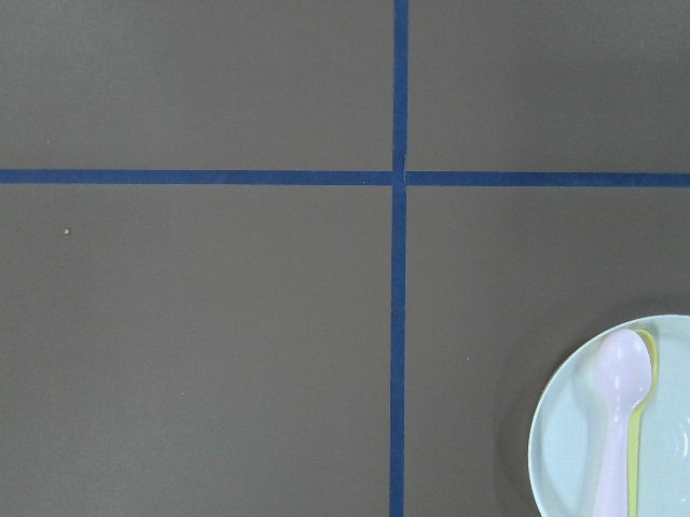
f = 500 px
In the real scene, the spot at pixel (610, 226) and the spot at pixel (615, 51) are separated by 12 centimetres, point to point.
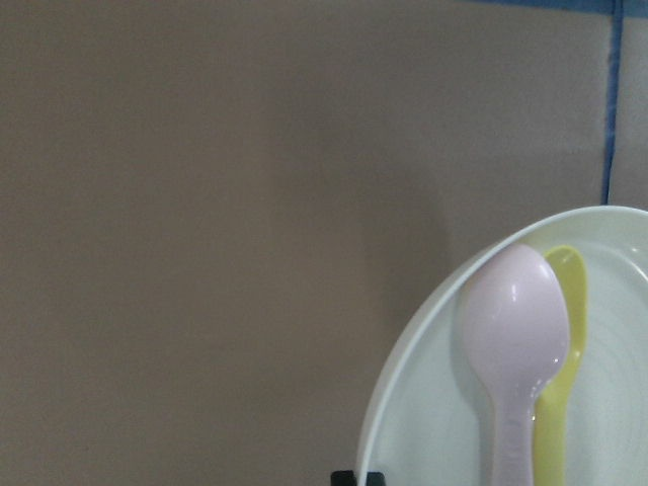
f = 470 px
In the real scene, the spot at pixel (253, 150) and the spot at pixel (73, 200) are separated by 8 centimetres, point to point.
